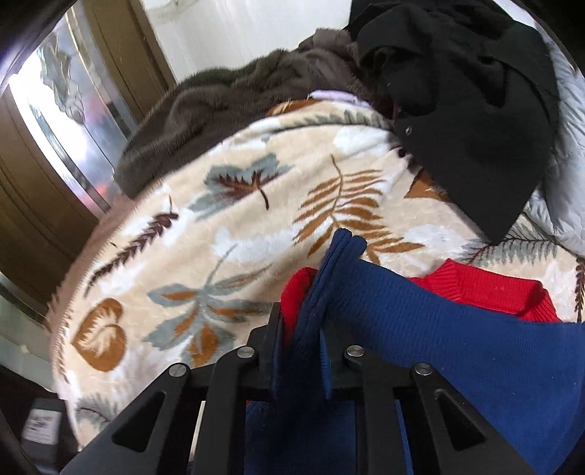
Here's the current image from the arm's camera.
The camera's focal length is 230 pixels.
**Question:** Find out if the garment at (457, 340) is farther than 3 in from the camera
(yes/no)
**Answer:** yes

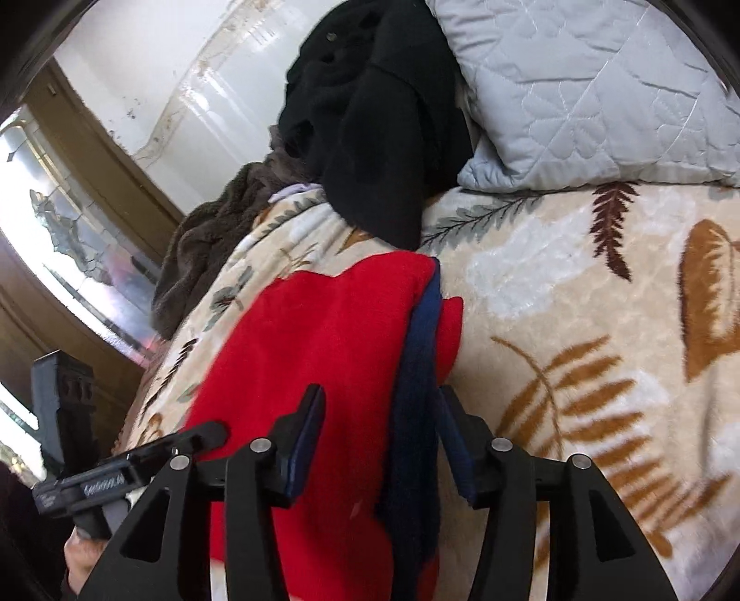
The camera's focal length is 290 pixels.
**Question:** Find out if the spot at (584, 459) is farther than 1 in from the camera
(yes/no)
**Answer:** yes

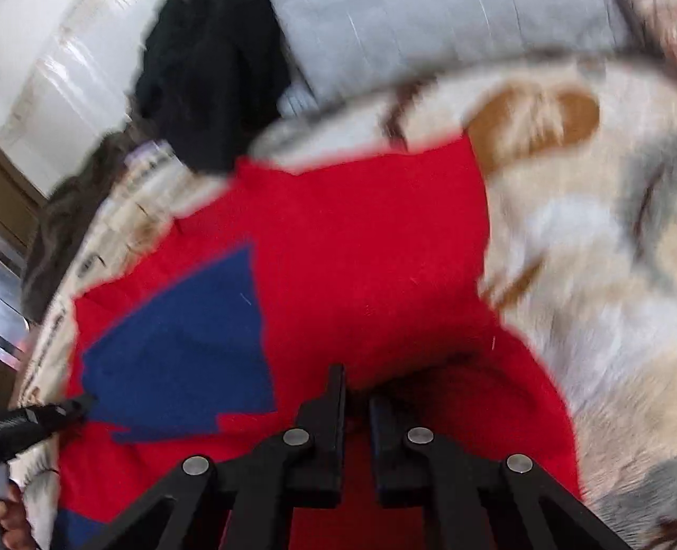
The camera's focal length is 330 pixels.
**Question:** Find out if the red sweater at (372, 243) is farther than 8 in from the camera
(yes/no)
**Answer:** no

